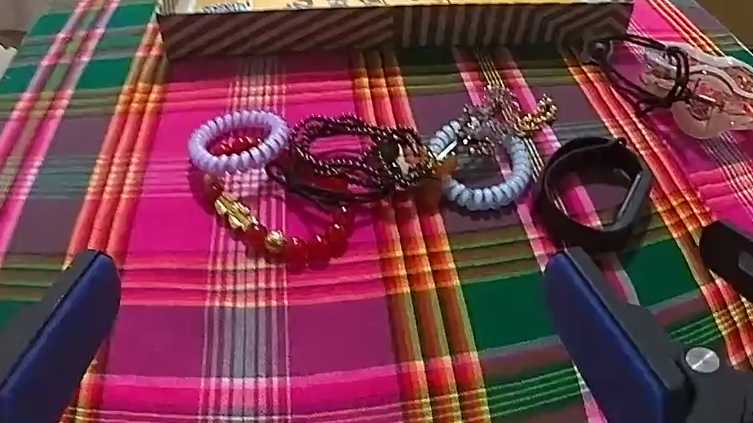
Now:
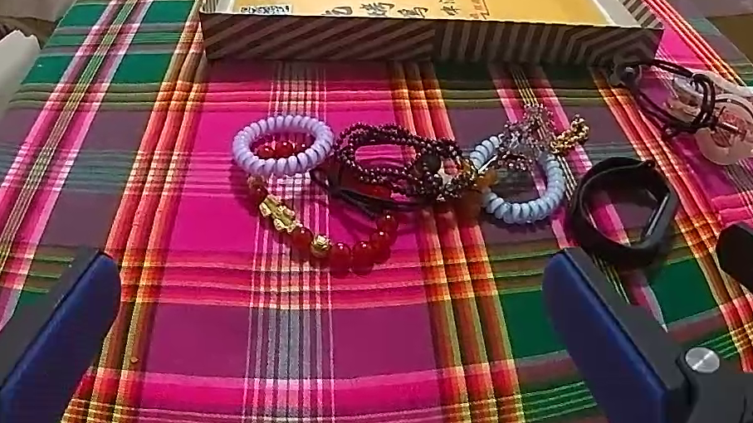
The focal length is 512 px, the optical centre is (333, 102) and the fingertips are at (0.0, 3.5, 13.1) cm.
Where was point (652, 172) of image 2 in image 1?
[624, 150]
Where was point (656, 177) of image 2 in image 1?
[629, 155]
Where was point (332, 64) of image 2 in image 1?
[293, 56]
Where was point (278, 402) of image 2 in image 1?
[234, 402]
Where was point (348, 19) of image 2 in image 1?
[308, 11]
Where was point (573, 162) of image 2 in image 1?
[540, 144]
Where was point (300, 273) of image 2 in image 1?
[255, 270]
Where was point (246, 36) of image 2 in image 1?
[205, 33]
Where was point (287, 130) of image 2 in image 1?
[244, 126]
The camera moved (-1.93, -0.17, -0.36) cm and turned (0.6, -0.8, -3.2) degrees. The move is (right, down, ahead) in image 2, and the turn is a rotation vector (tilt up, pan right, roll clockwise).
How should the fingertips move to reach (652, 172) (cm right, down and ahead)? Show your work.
Same point in image 1: (624, 150)
Lens distortion: too large to triangulate
Estimated depth ~ 23.2 cm
Right of the camera ~ 16.9 cm
Down from the camera ~ 3.7 cm
From the fingertips = (right, down, depth) - fingertips = (16.9, 3.7, 23.2) - (0.0, 3.5, 13.1) = (16.9, 0.2, 10.1) cm
Would closing now pinch that exact spot? no
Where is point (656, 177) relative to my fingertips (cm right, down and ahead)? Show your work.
Same point in image 1: (629, 155)
Lens distortion: too large to triangulate
Estimated depth ~ 23.1 cm
Right of the camera ~ 17.2 cm
Down from the camera ~ 3.9 cm
From the fingertips = (right, down, depth) - fingertips = (17.2, 3.9, 23.1) - (0.0, 3.5, 13.1) = (17.2, 0.4, 10.0) cm
Would closing now pinch that exact spot? no
